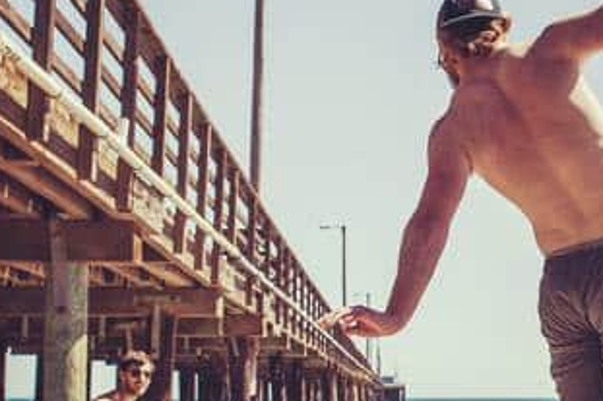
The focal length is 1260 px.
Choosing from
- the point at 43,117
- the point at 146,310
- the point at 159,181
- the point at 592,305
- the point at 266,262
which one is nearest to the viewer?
the point at 592,305

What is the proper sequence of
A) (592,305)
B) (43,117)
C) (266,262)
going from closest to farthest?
(592,305) → (43,117) → (266,262)

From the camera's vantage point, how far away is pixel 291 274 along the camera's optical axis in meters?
19.0

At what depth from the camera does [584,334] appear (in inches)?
123

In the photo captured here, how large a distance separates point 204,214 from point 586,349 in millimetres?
8412

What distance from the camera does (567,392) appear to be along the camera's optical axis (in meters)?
3.20

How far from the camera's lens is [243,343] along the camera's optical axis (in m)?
16.5

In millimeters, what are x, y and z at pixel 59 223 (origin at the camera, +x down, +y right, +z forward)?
(179, -1789, 9527)

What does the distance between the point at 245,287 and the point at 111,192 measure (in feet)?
19.7

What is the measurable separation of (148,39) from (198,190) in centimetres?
245

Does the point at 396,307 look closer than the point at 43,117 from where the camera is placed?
Yes

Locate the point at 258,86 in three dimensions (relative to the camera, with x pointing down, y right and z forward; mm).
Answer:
(-1690, -622, 18991)

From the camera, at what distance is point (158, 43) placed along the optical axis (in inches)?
370

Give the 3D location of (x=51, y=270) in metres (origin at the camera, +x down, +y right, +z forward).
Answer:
(0.53, -1.87, 9.62)

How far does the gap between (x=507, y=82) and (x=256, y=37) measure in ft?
54.3

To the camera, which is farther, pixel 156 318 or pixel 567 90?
pixel 156 318

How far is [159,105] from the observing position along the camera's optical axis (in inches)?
379

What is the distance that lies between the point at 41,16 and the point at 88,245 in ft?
9.69

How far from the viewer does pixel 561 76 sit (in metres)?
3.07

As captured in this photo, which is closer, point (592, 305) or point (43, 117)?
point (592, 305)

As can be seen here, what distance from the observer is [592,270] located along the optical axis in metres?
3.00

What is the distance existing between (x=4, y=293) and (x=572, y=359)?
10.5m

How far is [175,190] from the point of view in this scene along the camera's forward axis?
9.61m
